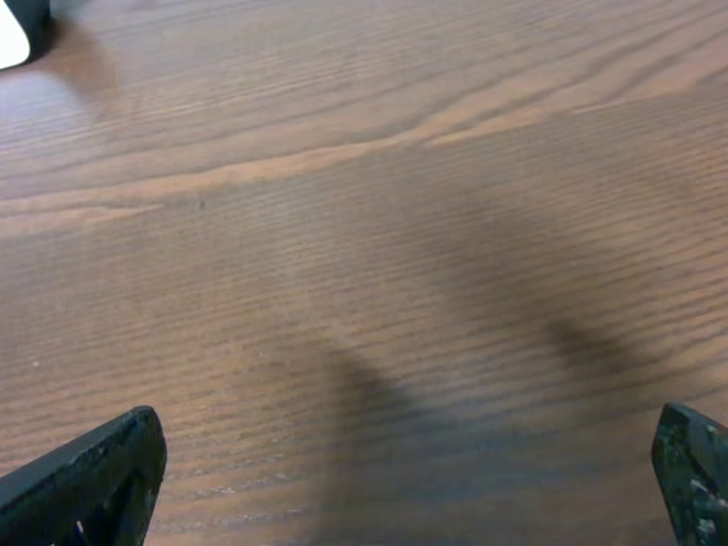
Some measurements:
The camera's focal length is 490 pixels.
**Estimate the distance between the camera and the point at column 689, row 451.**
Roughly 81 mm from the viewpoint.

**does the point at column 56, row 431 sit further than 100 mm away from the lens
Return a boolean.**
True

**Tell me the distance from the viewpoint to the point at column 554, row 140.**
That's 235 mm.

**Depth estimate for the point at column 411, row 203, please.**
The depth is 229 mm.

